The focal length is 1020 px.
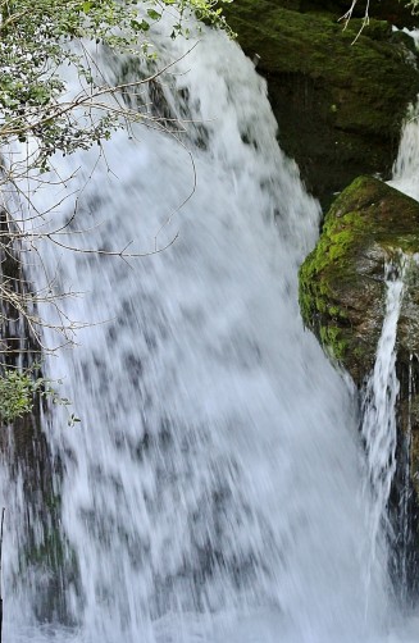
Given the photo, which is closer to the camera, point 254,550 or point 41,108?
point 41,108

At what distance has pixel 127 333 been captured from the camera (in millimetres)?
7795

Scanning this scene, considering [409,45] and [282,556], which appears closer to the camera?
[282,556]

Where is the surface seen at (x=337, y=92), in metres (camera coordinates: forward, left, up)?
(9.02, -1.16, 2.07)

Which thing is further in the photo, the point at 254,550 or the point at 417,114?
the point at 417,114

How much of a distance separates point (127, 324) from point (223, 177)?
5.34 feet

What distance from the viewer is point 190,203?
8.24m

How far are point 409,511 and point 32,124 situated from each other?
160 inches

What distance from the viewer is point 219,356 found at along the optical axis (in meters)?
7.88

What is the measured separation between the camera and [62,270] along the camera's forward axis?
25.6 feet

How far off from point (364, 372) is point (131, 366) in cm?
176

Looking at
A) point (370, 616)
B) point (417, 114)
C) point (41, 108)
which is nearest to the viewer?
point (41, 108)

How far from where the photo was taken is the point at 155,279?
7935mm

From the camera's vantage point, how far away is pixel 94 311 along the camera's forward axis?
778 cm

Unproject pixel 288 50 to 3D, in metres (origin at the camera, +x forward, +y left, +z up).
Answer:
(8.98, -0.71, 2.44)

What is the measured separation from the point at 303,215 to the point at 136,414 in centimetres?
236

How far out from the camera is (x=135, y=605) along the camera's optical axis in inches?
295

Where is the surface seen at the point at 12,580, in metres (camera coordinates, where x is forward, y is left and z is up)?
(7.76, 1.45, -1.91)

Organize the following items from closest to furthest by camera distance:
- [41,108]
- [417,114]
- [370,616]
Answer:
[41,108], [370,616], [417,114]

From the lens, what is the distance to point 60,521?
7.73 m

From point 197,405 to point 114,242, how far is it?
4.70 feet

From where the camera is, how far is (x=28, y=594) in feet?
25.4

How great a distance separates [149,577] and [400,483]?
193cm
